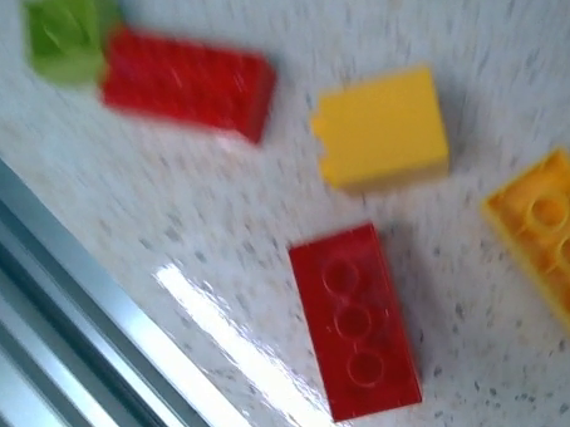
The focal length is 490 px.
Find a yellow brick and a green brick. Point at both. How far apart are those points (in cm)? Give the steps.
Yellow brick: at (378, 127), depth: about 16.0 cm
Green brick: at (70, 20), depth: about 19.3 cm
Difference across the image: about 13.1 cm
Depth difference = 19.3 - 16.0 = 3.3 cm
Total distance = sqrt(difference across the image^2 + depth difference^2) = sqrt(13.1^2 + 3.3^2) = 13.5 cm
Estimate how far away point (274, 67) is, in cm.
19.9
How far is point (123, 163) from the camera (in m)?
0.21
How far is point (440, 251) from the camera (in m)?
0.19
